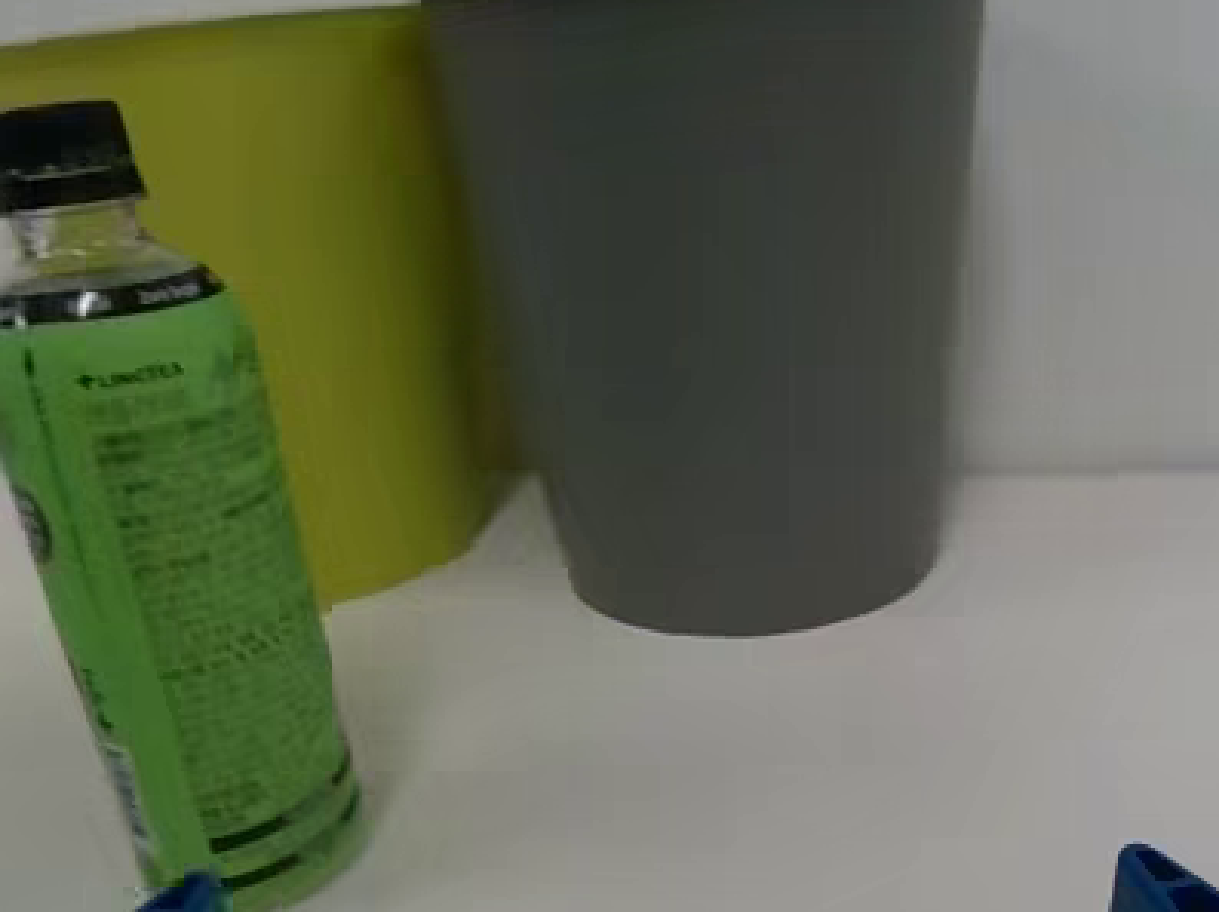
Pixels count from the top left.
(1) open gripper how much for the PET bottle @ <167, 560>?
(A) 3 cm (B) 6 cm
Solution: (B) 6 cm
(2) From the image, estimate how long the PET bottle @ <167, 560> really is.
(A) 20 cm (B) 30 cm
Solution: (A) 20 cm
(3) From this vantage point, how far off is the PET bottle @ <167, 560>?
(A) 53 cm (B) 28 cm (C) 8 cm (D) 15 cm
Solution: (B) 28 cm
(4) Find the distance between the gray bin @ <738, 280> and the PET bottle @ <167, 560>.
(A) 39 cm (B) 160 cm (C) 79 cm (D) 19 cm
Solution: (D) 19 cm
